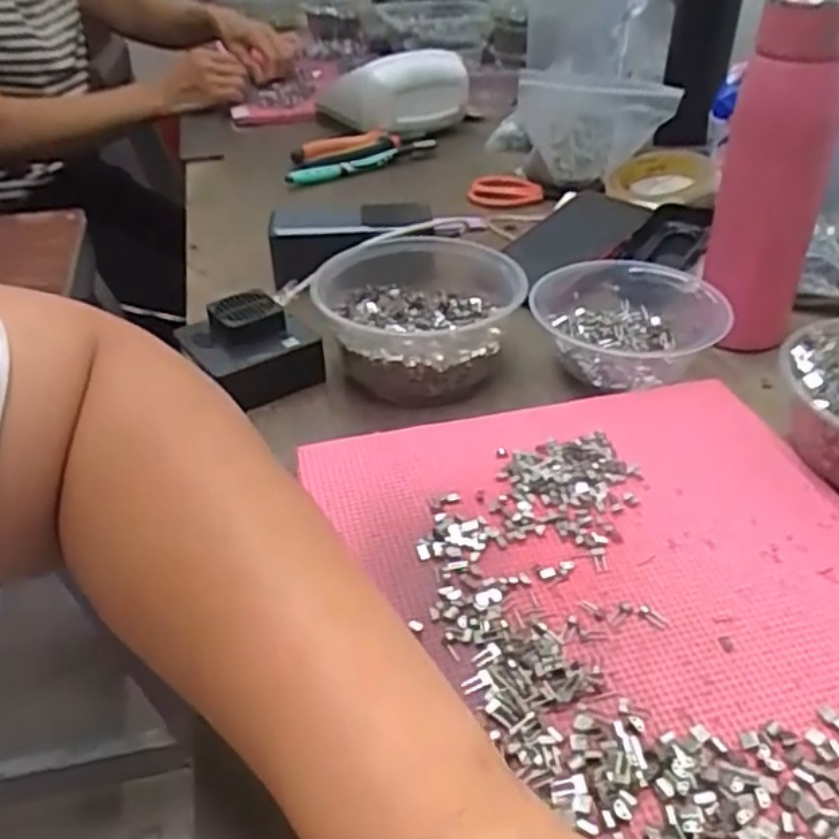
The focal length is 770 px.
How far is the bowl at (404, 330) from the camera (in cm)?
52.1
